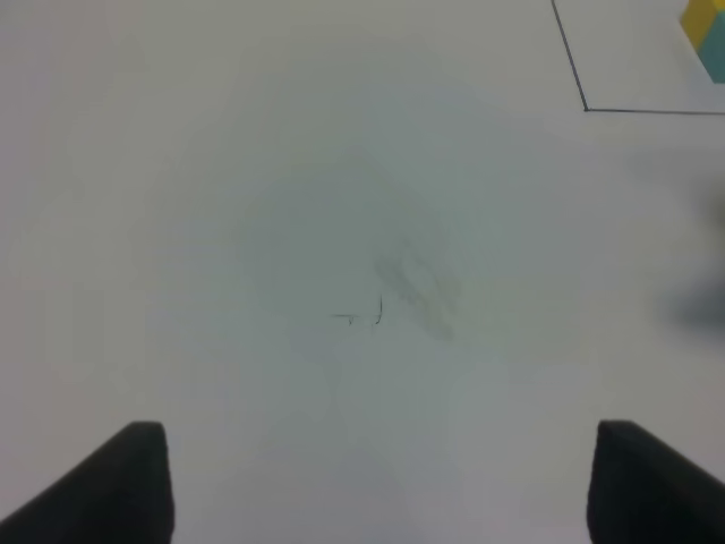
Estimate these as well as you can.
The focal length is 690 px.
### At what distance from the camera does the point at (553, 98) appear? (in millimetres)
Roughly 508 mm

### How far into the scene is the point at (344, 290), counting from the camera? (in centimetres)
Roughly 40.8 cm

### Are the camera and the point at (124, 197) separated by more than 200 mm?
Yep

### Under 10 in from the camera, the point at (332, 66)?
Nope

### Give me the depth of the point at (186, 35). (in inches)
Roughly 20.8 in

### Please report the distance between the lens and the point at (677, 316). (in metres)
Roughly 0.409 m

